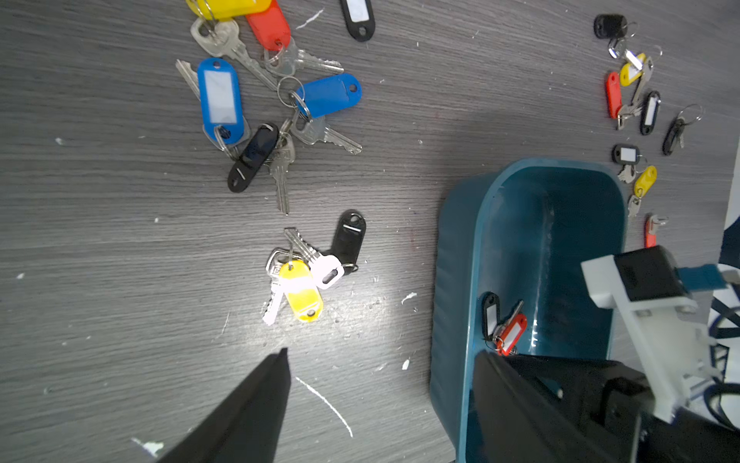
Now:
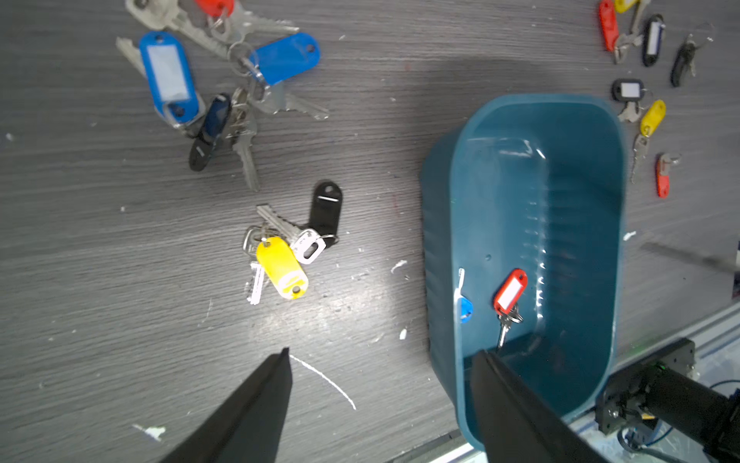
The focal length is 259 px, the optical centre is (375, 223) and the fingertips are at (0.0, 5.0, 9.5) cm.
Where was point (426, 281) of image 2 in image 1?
[433, 315]
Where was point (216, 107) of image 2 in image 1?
[260, 133]
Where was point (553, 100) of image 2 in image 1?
[572, 166]
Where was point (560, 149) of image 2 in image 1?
[569, 205]
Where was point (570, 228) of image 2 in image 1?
[568, 277]
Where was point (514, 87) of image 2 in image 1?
[528, 141]
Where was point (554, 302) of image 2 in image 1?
[547, 345]
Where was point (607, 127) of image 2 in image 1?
[613, 192]
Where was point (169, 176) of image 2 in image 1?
[206, 192]
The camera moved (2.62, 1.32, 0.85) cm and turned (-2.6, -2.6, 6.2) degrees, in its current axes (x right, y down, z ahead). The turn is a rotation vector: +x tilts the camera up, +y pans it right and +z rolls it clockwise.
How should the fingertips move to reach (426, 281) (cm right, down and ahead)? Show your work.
Match in image 1: (433, 315)
Lens distortion: small
Corrected for the turn = (433, 315) rotated by (2.6, 2.6, -6.2) degrees = (454, 296)
Shift in x = 454 - 426 = 28 px
Pixels from centre = 454 - 375 = 79 px
Depth = (focal length * move right - pixels from centre * move ahead) / shift = (259 * 2.62 - 79 * 0.85) / 28 = (678.58 - 67.15) / 28 = 611.43 / 28 = 21.8 cm
Right of the camera ≈ 4.3 cm
Down from the camera ≈ 4.6 cm
Offset = (right, down, depth) - fingertips = (4.3, 4.6, 21.8) - (0.0, 5.0, 9.5) = (4.3, -0.4, 12.3) cm
If I closed now, would that point be between the fingertips? no
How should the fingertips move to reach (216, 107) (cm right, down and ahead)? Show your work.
Match in image 1: (260, 133)
Lens distortion: small
Corrected for the turn = (260, 133) rotated by (2.6, 2.6, -6.2) degrees = (263, 134)
Shift in x = 263 - 216 = 47 px
Pixels from centre = 263 - 375 = -112 px
Depth = (focal length * move right - pixels from centre * move ahead) / shift = (259 * 2.62 - (-112) * 0.85) / 47 = (678.58 - (-95.2)) / 47 = 773.78 / 47 = 16.5 cm
Right of the camera ≈ -10.2 cm
Down from the camera ≈ -7.0 cm
Offset = (right, down, depth) - fingertips = (-10.2, -7.0, 16.5) - (0.0, 5.0, 9.5) = (-10.2, -12.0, 7.0) cm
If I closed now, would that point be between the fingertips? no
